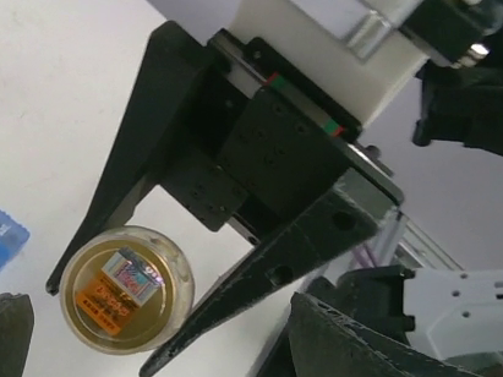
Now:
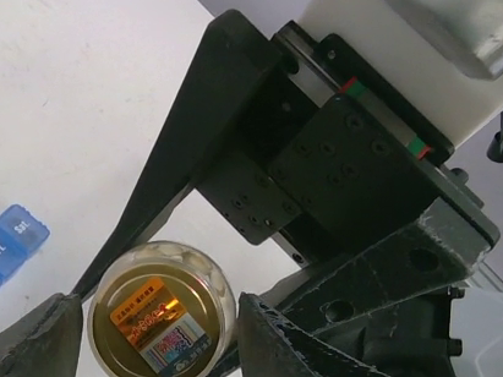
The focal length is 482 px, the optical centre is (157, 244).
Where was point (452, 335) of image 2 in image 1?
[406, 313]
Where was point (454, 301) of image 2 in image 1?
[407, 281]
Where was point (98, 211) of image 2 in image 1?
[76, 214]
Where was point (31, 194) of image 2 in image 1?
[11, 200]
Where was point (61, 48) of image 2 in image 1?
[36, 64]
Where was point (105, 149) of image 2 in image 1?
[81, 157]
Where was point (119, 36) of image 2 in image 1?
[91, 52]
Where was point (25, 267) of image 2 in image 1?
[7, 268]
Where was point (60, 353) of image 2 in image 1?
on the gripper
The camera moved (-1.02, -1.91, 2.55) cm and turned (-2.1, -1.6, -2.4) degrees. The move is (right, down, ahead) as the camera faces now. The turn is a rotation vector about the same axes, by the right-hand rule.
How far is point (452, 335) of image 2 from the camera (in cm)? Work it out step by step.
Same point in image 1: (406, 313)
Lens distortion: small
Corrected for the turn = (406, 313) rotated by (2.1, 1.6, 2.4) degrees = (419, 307)
Parallax in x = 419 - 452 = -33 px
Pixels from centre = 419 - 157 = 262 px
Depth = (focal length · move right - pixels from centre · move ahead) / parallax = (482 · (-1.02) - 262 · 2.55) / (-33) = (-491.64 - 668.1) / (-33) = -1159.74 / (-33) = 35.1 cm
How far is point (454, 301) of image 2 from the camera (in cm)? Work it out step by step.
Same point in image 1: (407, 281)
Lens distortion: small
Corrected for the turn = (407, 281) rotated by (2.1, 1.6, 2.4) degrees = (422, 275)
Parallax in x = 422 - 454 = -32 px
Pixels from centre = 422 - 157 = 265 px
Depth = (focal length · move right - pixels from centre · move ahead) / parallax = (482 · (-1.02) - 265 · 2.55) / (-32) = (-491.64 - 675.75) / (-32) = -1167.39 / (-32) = 36.5 cm
